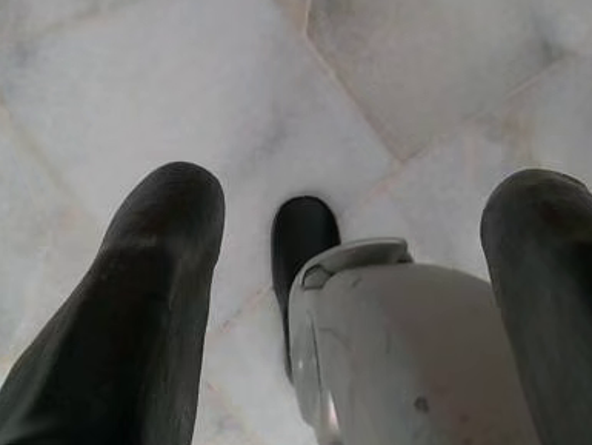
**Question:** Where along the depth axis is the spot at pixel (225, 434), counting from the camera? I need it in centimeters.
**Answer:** About 65.2 cm

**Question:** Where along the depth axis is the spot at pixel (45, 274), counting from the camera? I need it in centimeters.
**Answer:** About 64.5 cm

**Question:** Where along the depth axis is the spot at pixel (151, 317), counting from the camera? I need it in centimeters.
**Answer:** About 6.6 cm

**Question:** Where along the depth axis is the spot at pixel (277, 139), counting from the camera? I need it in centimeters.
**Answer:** About 64.8 cm

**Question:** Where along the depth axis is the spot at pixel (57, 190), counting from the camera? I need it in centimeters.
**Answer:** About 64.4 cm

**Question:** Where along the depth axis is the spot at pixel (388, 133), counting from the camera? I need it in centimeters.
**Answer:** About 65.2 cm

